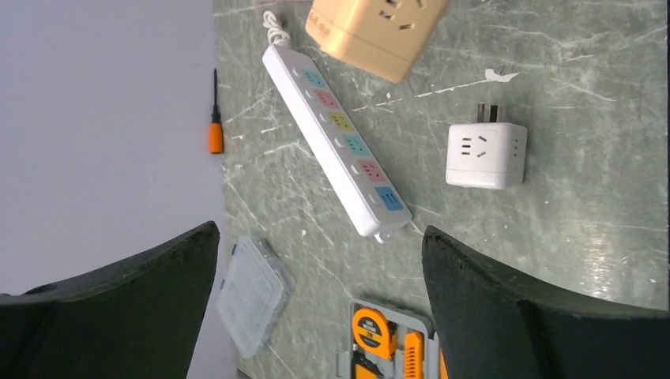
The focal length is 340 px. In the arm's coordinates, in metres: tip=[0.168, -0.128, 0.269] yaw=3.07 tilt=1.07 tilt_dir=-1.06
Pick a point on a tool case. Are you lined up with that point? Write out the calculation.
Tool case: at (410, 321)
Going straight down, the gripper lands at: (517, 199)
Gap right in the picture: about -0.103 m
Gap up in the picture: about -0.152 m
Picture right, in the arm's axes = (cos(yaw), sin(yaw)) = (cos(3.07), sin(3.07)) = (-0.997, 0.072)
Picture up, in the arm's axes = (-sin(yaw), cos(yaw)) = (-0.072, -0.997)
Move = gap right * picture right + gap up * picture up = -0.103 * (-0.997, 0.072) + (-0.152) * (-0.072, -0.997) = (0.114, 0.144) m
New position = tip + move = (0.168, -0.128) + (0.114, 0.144) = (0.282, 0.016) m
Distance to move = sqrt(0.114^2 + 0.144^2) = 0.184 m
Lined up (within 0.02 m)? 0.184 >= 0.02, so no
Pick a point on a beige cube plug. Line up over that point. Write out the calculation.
Beige cube plug: at (370, 31)
Going straight down, the gripper lands at: (517, 199)
Gap right in the picture: about -0.008 m
Gap up in the picture: about 0.100 m
Picture right, in the arm's axes = (cos(yaw), sin(yaw)) = (cos(3.07), sin(3.07)) = (-0.997, 0.072)
Picture up, in the arm's axes = (-sin(yaw), cos(yaw)) = (-0.072, -0.997)
Move = gap right * picture right + gap up * picture up = -0.008 * (-0.997, 0.072) + 0.100 * (-0.072, -0.997) = (0.001, -0.100) m
New position = tip + move = (0.168, -0.128) + (0.001, -0.100) = (0.169, -0.228) m
Distance to move = sqrt(0.001^2 + (-0.100)^2) = 0.100 m
Already lined up (within 0.02 m)? 0.100 >= 0.02, so no
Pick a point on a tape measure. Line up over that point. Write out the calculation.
Tape measure: at (375, 337)
Going straight down, the gripper lands at: (517, 199)
Gap right in the picture: about -0.150 m
Gap up in the picture: about -0.187 m
Picture right, in the arm's axes = (cos(yaw), sin(yaw)) = (cos(3.07), sin(3.07)) = (-0.997, 0.072)
Picture up, in the arm's axes = (-sin(yaw), cos(yaw)) = (-0.072, -0.997)
Move = gap right * picture right + gap up * picture up = -0.150 * (-0.997, 0.072) + (-0.187) * (-0.072, -0.997) = (0.163, 0.176) m
New position = tip + move = (0.168, -0.128) + (0.163, 0.176) = (0.331, 0.048) m
Distance to move = sqrt(0.163^2 + 0.176^2) = 0.240 m
Already lined up (within 0.02 m)? 0.240 >= 0.02, so no
